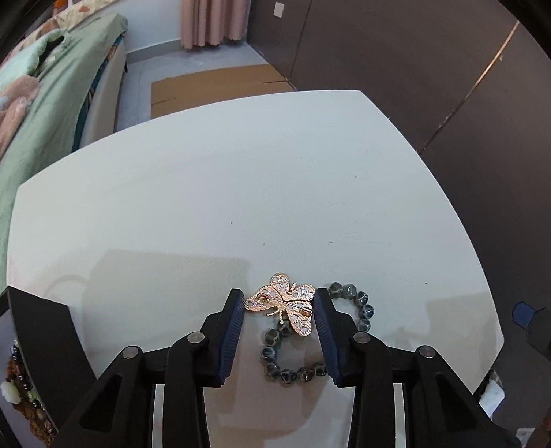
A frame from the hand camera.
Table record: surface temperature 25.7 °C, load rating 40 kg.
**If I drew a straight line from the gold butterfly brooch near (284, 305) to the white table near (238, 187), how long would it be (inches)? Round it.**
~3 inches

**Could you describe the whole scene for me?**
Two black gripper fingers reach over a white tabletop, with a gold butterfly ornament between their tips and a string of dark, shiny beads beside it. An open black box with beads inside sits at the lower left edge. Behind the table are a green-covered surface, a strip of floor and a dark brown panel.

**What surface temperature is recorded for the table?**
The table's recorded surface temperature is 25.7 °C.

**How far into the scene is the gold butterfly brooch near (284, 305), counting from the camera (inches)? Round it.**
~5 inches

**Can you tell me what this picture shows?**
A black two-fingered gripper is positioned around a gold butterfly-shaped ornament on a white table, next to a string of dark beads.

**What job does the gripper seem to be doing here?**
Handling a butterfly ornament

